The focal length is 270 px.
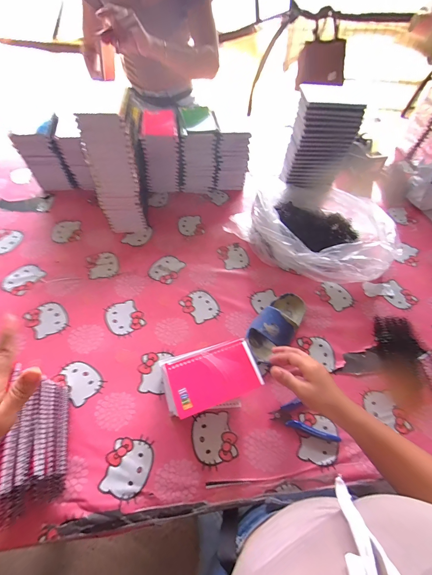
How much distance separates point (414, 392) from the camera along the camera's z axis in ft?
1.685

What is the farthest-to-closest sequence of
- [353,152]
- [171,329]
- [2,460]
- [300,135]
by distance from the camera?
[353,152]
[300,135]
[171,329]
[2,460]

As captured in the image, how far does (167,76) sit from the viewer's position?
3.272 ft

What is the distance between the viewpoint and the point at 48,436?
1.264 ft

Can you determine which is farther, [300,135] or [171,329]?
[300,135]

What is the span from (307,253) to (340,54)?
1.648 meters

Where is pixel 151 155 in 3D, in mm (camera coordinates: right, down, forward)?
(-170, -347, 701)

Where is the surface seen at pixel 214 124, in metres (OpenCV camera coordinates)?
(-0.003, -0.426, 0.698)

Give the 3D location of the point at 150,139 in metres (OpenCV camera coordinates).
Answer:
(-0.165, -0.371, 0.669)

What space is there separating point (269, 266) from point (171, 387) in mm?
389

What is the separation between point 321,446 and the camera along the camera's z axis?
0.457 metres

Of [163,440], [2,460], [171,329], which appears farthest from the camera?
[171,329]

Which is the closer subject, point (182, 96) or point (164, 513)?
point (164, 513)

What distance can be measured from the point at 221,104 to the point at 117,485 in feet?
6.709

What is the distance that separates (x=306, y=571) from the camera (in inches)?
8.10

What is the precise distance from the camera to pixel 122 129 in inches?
20.28

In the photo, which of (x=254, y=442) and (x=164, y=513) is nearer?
(x=164, y=513)

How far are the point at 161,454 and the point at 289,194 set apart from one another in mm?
684

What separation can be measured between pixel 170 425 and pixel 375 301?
1.748 ft

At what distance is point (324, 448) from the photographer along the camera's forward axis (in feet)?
1.495

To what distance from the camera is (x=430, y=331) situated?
597mm

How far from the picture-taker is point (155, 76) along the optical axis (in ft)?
3.272

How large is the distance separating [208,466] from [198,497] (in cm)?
4.2
